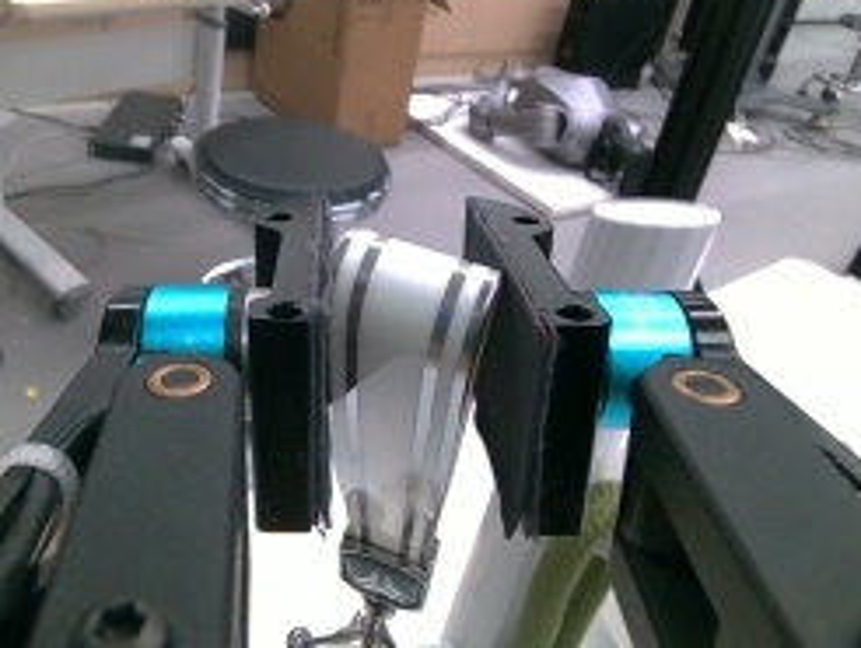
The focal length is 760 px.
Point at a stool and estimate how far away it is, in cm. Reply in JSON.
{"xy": [274, 159], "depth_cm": 120.7}
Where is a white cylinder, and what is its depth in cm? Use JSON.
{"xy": [649, 236], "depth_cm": 12.5}
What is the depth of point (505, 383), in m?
0.089
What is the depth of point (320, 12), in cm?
227.6
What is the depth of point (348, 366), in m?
0.096
